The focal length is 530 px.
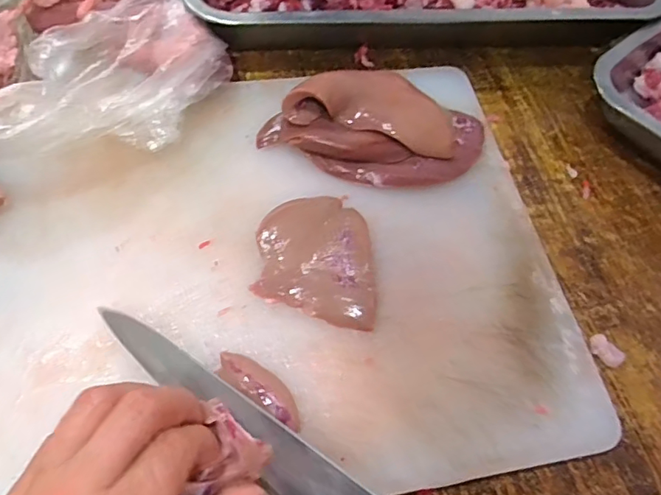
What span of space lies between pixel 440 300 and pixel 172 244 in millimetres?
166

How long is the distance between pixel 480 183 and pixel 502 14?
159 millimetres

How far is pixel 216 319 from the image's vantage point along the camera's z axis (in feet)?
0.985

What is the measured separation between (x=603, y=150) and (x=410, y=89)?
15.6 cm

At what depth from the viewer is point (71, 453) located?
0.206 metres

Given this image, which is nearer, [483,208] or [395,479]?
[395,479]

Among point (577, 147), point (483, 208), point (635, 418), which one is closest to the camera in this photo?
point (635, 418)

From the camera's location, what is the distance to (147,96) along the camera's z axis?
0.325 m

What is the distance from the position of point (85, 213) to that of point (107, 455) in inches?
6.63

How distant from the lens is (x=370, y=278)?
30.6cm

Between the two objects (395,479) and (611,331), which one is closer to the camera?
(395,479)

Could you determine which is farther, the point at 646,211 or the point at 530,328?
the point at 646,211

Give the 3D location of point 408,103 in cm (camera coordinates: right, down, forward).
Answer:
(5.5, -10.2, 37.3)

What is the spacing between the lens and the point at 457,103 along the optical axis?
0.409 meters

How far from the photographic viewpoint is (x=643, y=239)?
14.32 inches

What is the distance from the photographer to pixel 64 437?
212 mm

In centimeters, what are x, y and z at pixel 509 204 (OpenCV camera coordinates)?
(11.9, -2.9, 35.4)

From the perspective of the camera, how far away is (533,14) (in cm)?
41.9

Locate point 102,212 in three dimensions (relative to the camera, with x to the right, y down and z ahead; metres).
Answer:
(-0.139, -0.021, 0.324)

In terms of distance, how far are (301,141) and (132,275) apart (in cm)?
13.7

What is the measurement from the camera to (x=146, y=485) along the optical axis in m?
0.200

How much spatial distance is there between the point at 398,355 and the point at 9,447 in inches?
7.90

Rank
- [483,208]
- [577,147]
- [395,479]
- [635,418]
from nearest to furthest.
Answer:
[395,479], [635,418], [483,208], [577,147]
